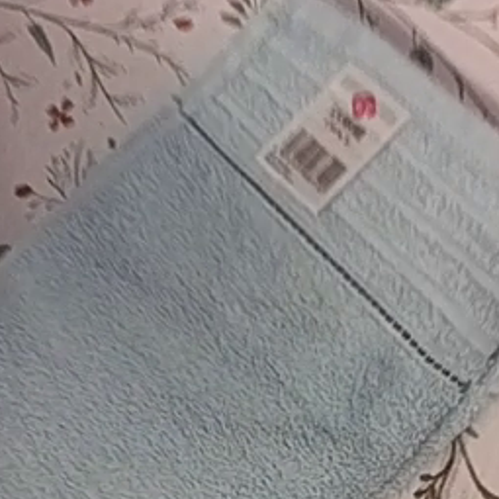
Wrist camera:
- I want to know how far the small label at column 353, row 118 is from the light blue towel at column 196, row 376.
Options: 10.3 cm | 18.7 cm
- 10.3 cm
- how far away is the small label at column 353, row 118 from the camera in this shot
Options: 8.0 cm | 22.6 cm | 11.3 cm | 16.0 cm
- 22.6 cm
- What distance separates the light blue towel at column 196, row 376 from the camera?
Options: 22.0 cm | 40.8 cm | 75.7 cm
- 22.0 cm
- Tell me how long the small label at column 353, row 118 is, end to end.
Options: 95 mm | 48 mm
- 48 mm
